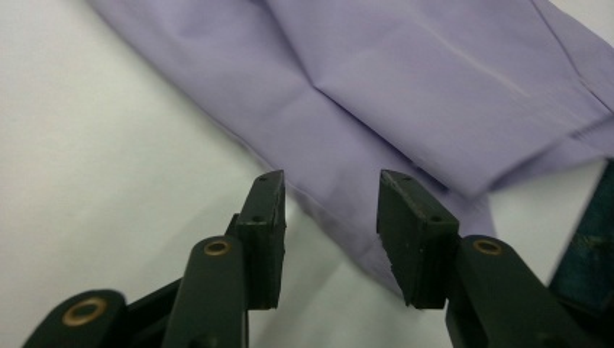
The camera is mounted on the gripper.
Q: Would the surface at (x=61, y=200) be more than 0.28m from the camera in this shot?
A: no
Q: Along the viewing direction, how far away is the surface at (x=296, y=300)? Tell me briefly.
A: I'd estimate 0.115m.
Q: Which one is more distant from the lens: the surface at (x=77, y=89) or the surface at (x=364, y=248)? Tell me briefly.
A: The surface at (x=77, y=89) is the farther one.
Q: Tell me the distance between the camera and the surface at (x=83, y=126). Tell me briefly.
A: It's about 0.135m away.
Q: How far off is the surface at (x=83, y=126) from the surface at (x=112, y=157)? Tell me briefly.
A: Straight line: 0.021m.
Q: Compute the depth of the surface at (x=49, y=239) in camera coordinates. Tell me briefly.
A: I'd say 0.118m.
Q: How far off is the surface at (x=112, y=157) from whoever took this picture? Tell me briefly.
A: I'd say 0.131m.
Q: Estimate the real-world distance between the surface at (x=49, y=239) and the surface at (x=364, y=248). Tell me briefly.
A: Approximately 0.118m.
